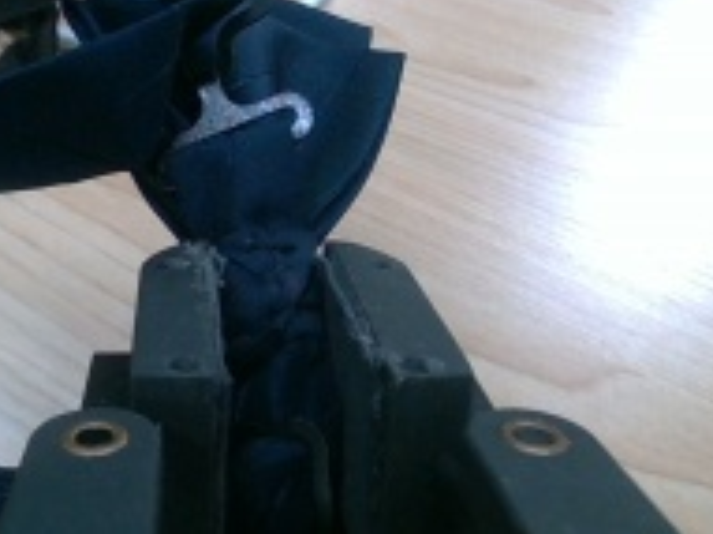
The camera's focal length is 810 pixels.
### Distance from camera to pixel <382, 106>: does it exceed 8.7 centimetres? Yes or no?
yes

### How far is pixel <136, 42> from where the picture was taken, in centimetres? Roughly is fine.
approx. 11 centimetres

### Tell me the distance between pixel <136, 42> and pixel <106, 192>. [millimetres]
approx. 97 millimetres

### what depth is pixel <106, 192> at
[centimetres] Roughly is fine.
approx. 20 centimetres

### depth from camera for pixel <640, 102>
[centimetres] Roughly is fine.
approx. 27 centimetres

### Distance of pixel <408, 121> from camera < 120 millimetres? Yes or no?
no

